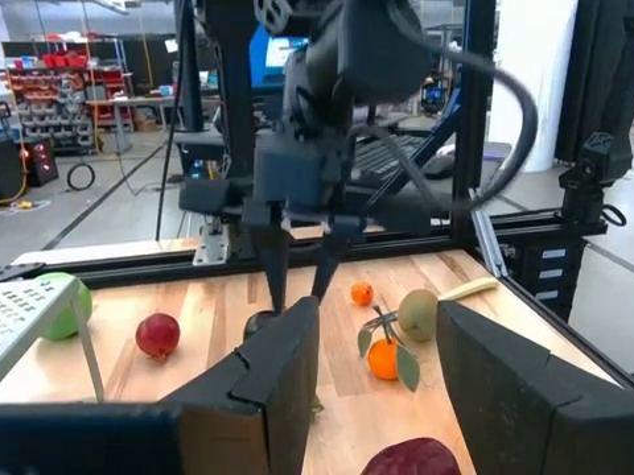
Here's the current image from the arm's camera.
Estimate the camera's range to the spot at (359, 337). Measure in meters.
Depth: 0.491 m.

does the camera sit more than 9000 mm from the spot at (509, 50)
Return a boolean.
False

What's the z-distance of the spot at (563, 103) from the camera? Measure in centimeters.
414.0 cm or so.

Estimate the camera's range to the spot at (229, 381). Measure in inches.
Roughly 2.5 in.

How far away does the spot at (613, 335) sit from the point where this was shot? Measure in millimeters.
The camera is 1806 mm from the spot at (613, 335).

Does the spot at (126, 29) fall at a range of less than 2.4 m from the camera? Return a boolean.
False

